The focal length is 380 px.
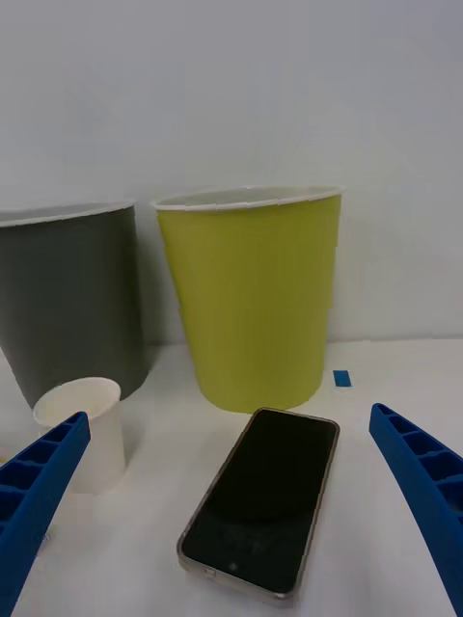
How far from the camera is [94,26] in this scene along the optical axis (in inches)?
17.83

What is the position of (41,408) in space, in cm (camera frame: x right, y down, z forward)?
(-16.3, 8.6, 32.5)

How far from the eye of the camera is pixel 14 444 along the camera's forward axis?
1.331 feet

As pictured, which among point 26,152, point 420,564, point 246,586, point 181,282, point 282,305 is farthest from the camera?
point 26,152

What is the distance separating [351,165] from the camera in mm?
465

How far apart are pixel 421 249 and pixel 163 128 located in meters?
0.37

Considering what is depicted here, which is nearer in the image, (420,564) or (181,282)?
(420,564)

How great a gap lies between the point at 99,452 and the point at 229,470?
0.370 ft

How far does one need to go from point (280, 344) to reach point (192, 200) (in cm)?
22.9

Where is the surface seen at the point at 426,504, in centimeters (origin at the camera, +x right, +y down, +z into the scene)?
(5.3, 5.2, 10.0)

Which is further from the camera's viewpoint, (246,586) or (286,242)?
(286,242)

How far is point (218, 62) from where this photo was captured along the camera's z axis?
447mm

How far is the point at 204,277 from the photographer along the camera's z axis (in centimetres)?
36.1

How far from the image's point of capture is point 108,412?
31.2 cm

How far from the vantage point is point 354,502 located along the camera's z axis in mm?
302

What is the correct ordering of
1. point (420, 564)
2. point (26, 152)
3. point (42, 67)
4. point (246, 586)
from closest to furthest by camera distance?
1. point (246, 586)
2. point (420, 564)
3. point (42, 67)
4. point (26, 152)

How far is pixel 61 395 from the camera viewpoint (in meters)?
0.35

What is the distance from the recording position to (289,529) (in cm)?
24.2

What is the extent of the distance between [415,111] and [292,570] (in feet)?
1.56

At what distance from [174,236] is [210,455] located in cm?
21.4

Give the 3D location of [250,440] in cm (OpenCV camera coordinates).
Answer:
(1.7, 11.2, 32.4)

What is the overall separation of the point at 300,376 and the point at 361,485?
129 millimetres
